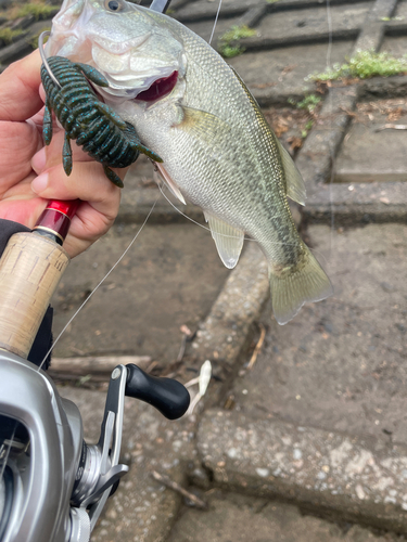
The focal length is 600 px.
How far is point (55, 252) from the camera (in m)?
0.326
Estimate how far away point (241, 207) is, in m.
0.364
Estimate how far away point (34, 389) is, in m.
0.252
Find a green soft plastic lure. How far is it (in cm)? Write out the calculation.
Pixel: (88, 118)
Opposite edges: (42, 64), (125, 166)
Size in pixels = sqrt((125 - 42)^2 + (166 - 64)^2) = 132 px
Actual size: about 6.5 cm
Depth = focal length * actual size / size in pixels = 600 * 6.5 / 132 = 29.5 cm
